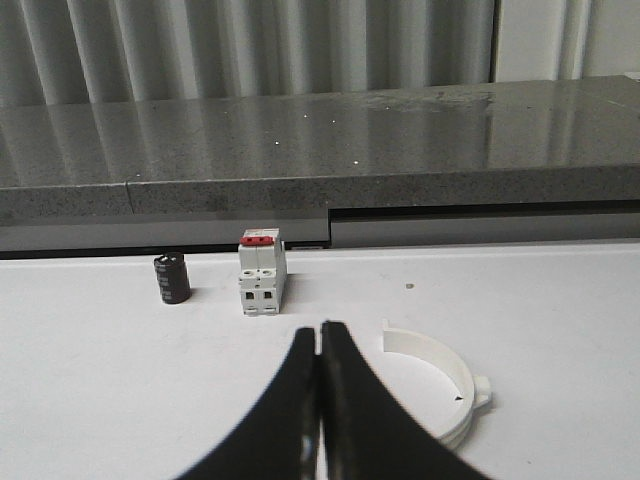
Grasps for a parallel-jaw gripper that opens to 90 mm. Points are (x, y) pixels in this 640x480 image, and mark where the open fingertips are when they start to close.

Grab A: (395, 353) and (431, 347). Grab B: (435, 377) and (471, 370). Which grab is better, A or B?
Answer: B

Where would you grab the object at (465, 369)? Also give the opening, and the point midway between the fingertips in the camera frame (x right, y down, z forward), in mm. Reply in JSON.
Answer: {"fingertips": [[430, 382], [482, 370]], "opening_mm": 43, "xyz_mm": [107, 113, 379]}

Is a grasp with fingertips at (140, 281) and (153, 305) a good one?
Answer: No

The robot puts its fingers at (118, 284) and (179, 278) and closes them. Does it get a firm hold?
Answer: No

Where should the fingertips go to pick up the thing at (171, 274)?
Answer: [[137, 288], [206, 286]]

